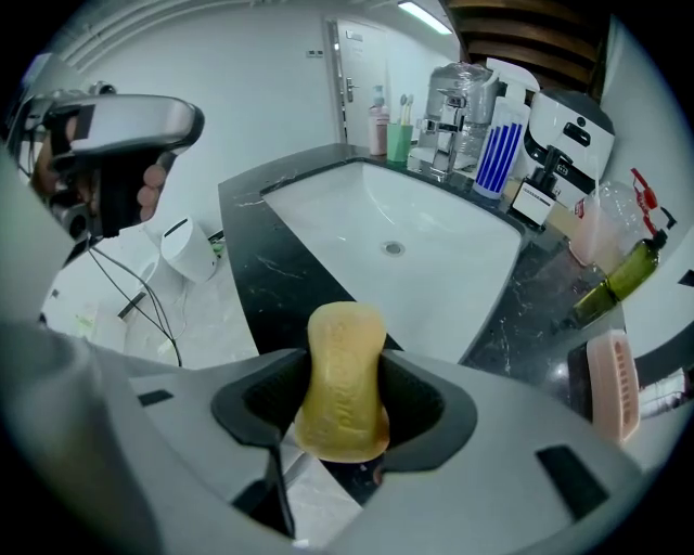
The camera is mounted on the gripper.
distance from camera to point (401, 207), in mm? 397 millimetres
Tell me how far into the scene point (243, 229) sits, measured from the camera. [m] 0.22 metres
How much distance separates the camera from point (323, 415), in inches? 3 inches
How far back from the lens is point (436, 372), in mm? 59 millimetres
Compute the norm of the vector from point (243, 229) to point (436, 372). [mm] 280 millimetres
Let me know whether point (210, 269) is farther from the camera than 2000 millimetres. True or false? False
